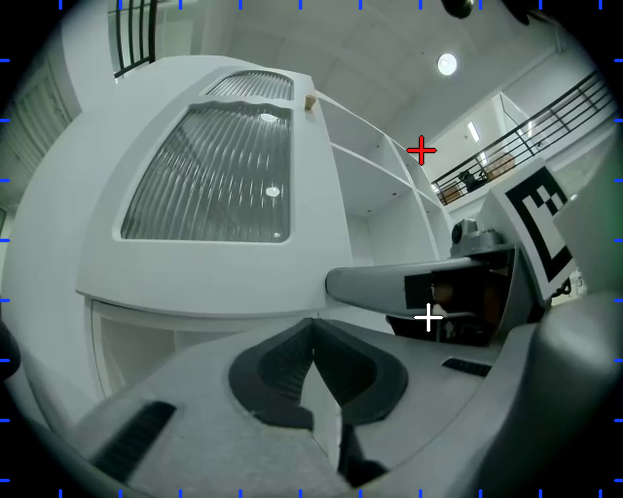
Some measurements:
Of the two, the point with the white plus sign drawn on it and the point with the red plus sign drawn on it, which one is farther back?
point with the red plus sign drawn on it
